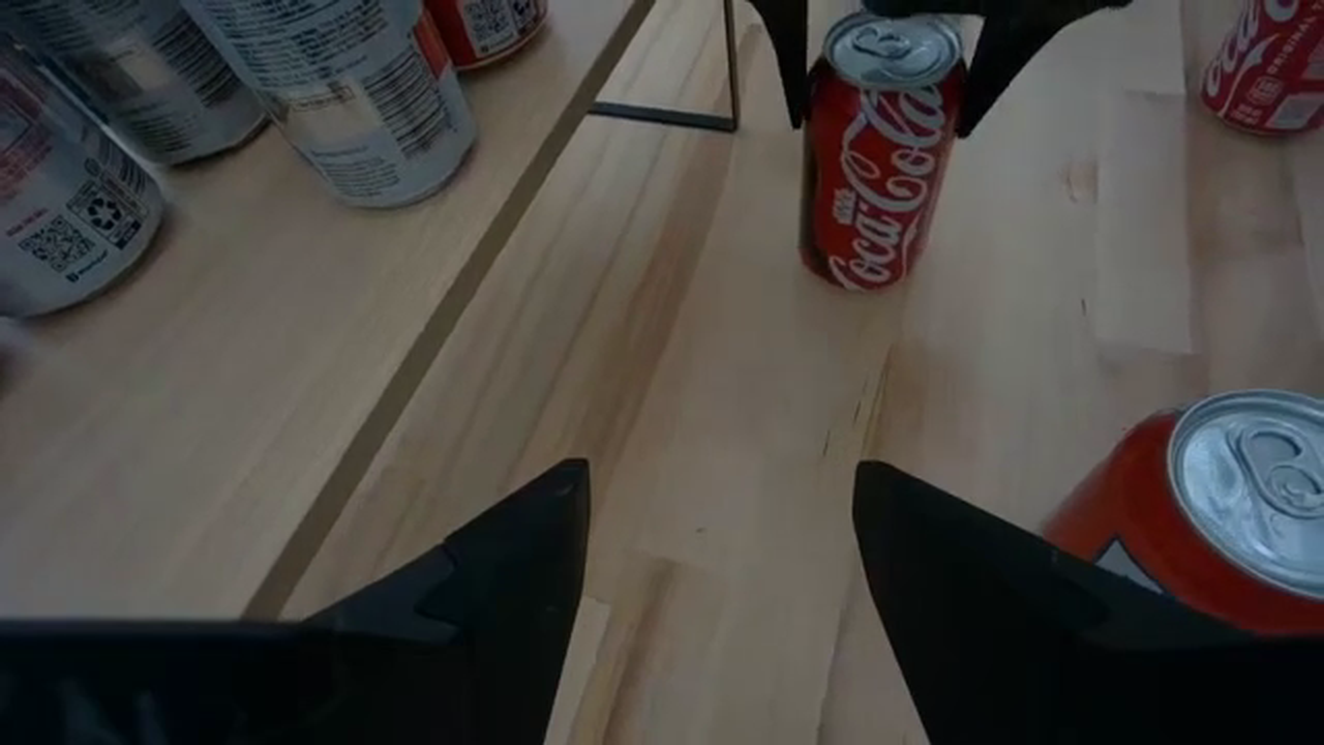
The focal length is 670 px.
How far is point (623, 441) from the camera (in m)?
0.329
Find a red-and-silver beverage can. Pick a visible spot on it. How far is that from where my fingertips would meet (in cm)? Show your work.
Where the fingertips would meet: at (728, 495), depth ≈ 11.0 cm
Red-and-silver beverage can: at (890, 71), depth ≈ 26.2 cm
Ahead = object depth - fingertip depth = 26.2 - 11.0 = 15.2 cm
Right of the fingertips ≈ 7.8 cm
Down from the fingertips ≈ -14.0 cm
Total distance = √(ahead² + right² + down²) = √(15.2² + 7.8² + (-14.0)²) = 22.1 cm
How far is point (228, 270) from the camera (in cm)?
21.4
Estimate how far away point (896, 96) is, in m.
0.259
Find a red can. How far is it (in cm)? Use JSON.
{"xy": [1262, 94], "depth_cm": 35.7}
